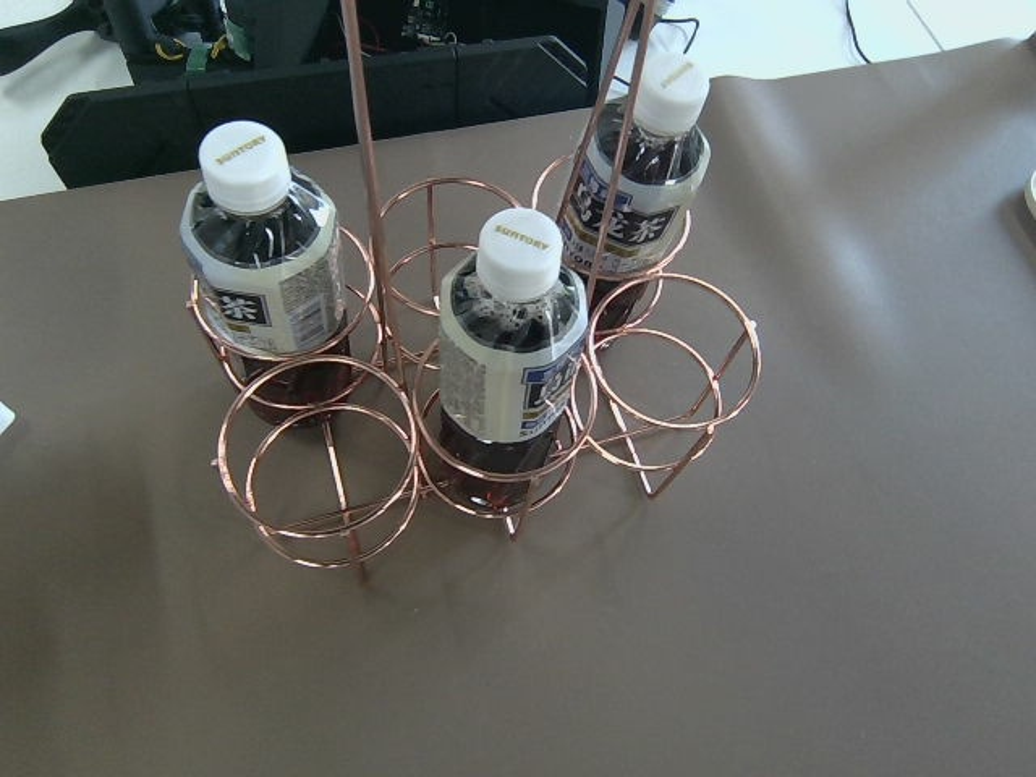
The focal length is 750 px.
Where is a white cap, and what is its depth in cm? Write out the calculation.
Location: (243, 157)
Edge pixels: (233, 121), (256, 212)
Size in the image = sqrt((256 - 233)^2 + (212 - 121)^2) = 94 px
Real size: about 3.3 cm
Depth = focal length * real size / size in the image = 750 * 3.3 / 94 = 26.3 cm
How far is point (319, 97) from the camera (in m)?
0.537
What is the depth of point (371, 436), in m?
0.458
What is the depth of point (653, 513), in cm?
45.5
